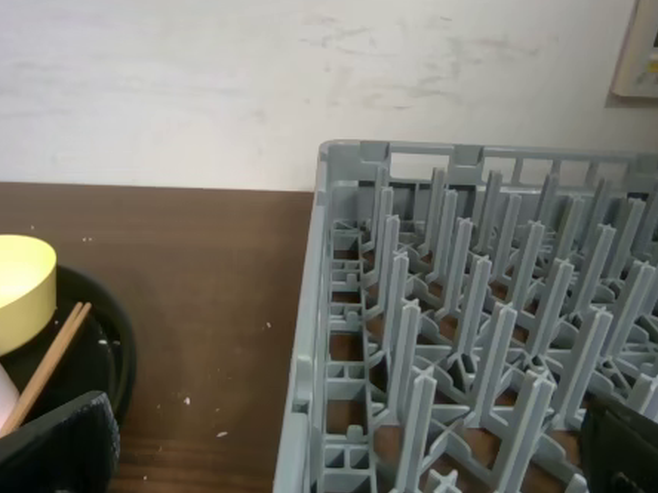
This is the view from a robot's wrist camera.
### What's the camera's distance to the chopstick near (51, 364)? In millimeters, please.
About 326 mm.

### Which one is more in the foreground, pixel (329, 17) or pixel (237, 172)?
Pixel (329, 17).

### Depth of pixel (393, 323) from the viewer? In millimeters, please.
About 322 mm.

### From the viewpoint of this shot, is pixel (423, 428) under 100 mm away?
No.

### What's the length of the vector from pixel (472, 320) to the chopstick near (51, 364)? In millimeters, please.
About 286 mm.

